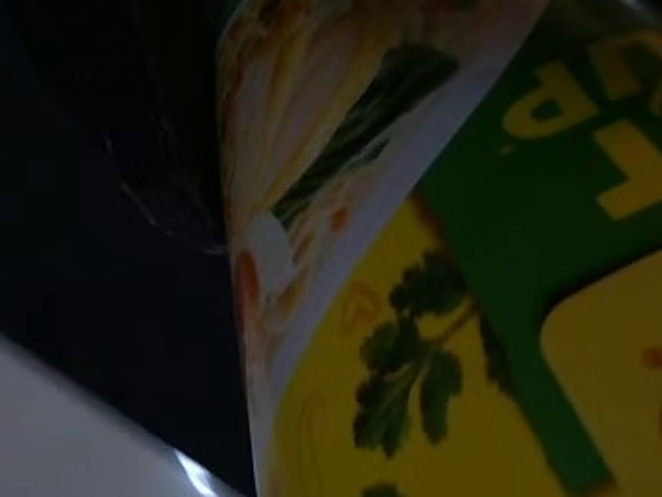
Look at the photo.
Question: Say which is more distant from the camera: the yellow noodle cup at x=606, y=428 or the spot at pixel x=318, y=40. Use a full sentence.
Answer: Between the yellow noodle cup at x=606, y=428 and the spot at pixel x=318, y=40, the greater distance from the camera belongs to the spot at pixel x=318, y=40.

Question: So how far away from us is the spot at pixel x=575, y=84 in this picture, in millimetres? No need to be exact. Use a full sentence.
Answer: The spot at pixel x=575, y=84 appears at a camera distance of 61 millimeters.

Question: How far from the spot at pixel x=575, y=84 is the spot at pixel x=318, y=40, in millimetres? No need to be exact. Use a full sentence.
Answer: Measured in 3D, the distance from the spot at pixel x=318, y=40 to the spot at pixel x=575, y=84 is 27 millimeters.

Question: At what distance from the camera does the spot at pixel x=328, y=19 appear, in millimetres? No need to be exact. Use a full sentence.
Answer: The spot at pixel x=328, y=19 has a depth from the camera of 77 millimeters.

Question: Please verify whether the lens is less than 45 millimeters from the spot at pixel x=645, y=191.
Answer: No

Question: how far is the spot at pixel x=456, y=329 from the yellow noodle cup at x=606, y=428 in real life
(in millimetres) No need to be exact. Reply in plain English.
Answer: Straight-line distance, the yellow noodle cup at x=606, y=428 to the spot at pixel x=456, y=329: 14 millimeters.

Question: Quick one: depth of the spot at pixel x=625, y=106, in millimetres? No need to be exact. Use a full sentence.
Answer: Measured from the camera, the spot at pixel x=625, y=106 is 60 millimeters away.

